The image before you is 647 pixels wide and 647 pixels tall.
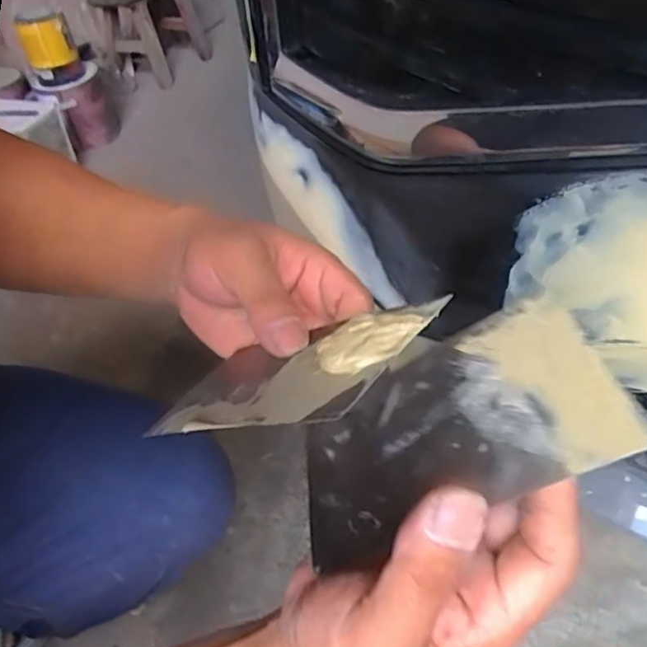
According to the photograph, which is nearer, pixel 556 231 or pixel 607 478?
pixel 556 231

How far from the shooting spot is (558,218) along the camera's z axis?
11.46 inches

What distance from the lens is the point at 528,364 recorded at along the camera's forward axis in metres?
0.221

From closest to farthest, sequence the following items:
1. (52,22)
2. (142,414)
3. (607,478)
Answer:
(607,478)
(142,414)
(52,22)

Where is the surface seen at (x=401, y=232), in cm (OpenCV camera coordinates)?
(4.8, -5.6, 37.0)

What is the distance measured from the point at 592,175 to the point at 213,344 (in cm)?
20.9

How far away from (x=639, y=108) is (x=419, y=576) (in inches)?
8.43

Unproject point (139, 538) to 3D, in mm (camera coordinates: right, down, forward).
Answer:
(-120, 141, 399)

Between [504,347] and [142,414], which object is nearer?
[504,347]

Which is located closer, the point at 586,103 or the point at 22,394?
the point at 586,103

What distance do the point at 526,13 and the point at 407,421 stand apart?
0.199 m

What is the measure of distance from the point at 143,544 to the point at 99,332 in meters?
0.657

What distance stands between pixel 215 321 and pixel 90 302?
77.0cm

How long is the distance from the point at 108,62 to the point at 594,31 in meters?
1.759

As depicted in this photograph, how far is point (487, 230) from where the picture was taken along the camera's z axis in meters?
0.321

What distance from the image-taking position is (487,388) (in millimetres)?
228

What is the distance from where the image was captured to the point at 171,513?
0.406 meters

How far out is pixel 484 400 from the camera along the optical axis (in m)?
0.227

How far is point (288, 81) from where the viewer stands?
598mm

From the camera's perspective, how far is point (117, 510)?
399 mm

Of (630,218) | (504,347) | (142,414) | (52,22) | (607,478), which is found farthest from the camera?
(52,22)

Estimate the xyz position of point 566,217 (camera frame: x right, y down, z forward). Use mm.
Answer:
(116, -50, 288)

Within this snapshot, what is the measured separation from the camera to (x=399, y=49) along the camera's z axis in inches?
14.10
